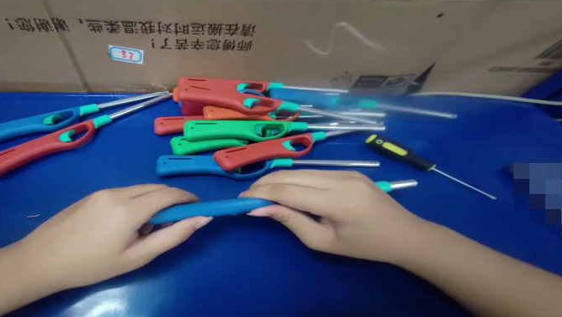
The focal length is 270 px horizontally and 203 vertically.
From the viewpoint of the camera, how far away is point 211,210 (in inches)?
8.16

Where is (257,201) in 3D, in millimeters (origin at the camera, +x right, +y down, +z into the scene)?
(-20, 46, 220)

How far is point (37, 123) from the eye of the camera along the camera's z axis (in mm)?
265

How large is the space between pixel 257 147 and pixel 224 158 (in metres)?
0.05

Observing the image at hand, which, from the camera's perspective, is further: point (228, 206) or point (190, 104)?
point (190, 104)

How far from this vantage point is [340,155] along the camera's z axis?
364 mm

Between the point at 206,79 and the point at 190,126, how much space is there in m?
0.12

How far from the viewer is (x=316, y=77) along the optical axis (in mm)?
433

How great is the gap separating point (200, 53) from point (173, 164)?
20.1cm

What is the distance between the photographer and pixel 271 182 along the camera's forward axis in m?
0.22

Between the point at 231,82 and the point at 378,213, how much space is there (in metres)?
0.30

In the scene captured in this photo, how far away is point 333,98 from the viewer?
431 mm

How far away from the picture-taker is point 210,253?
223 mm

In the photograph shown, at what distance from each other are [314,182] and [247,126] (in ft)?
0.49

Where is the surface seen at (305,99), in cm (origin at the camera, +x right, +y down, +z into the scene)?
(3.2, -11.2, 41.3)

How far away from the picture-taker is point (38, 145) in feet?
0.80

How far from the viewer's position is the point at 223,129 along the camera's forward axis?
31.4cm

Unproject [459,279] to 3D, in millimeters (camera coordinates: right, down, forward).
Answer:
(118, 111, 231)

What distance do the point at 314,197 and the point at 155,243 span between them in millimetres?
121

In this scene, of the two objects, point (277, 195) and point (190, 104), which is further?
point (190, 104)
